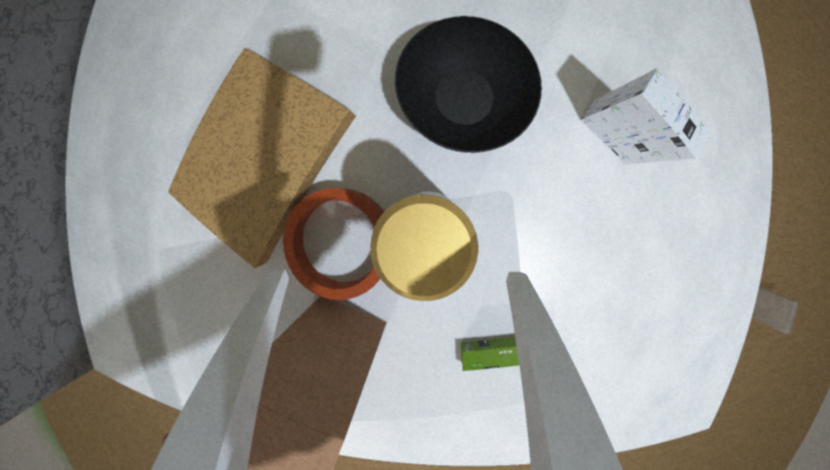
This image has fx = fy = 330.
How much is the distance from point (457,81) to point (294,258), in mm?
209 mm
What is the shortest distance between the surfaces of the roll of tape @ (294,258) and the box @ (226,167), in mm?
4 mm
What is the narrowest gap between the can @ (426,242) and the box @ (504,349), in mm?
91 mm
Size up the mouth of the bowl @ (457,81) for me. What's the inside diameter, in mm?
107 mm
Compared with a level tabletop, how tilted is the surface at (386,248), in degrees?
0 degrees
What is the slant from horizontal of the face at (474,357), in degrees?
0 degrees
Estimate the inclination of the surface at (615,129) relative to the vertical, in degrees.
0 degrees
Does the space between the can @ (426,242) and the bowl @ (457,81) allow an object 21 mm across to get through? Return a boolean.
true
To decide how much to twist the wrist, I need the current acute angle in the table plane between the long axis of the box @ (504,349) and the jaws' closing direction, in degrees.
5 degrees
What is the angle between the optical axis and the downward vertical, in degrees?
9 degrees
